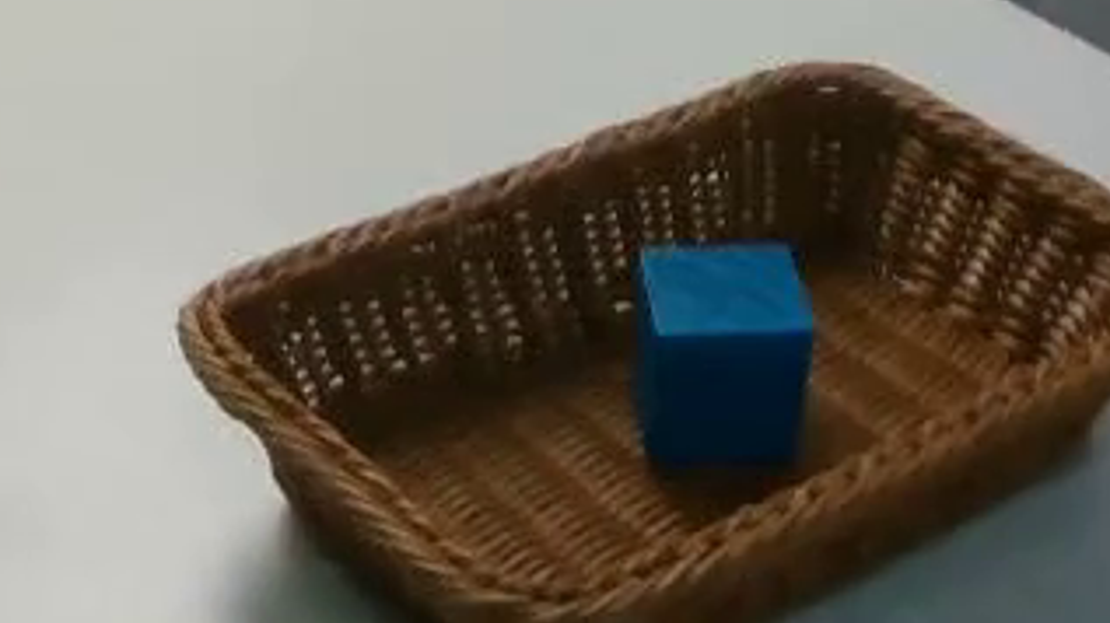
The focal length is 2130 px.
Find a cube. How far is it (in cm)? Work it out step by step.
Location: (726, 348)
Endpoints: (726, 243), (726, 477)
Size in the image = 477 - 243 = 234 px
True size ~ 7.5 cm
Depth = focal length * true size / size in the image = 2130 * 7.5 / 234 = 68.3 cm
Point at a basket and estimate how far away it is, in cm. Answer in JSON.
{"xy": [495, 600], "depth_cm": 54.6}
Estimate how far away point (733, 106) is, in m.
0.755
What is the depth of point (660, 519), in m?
0.666
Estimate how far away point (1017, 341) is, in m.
0.744
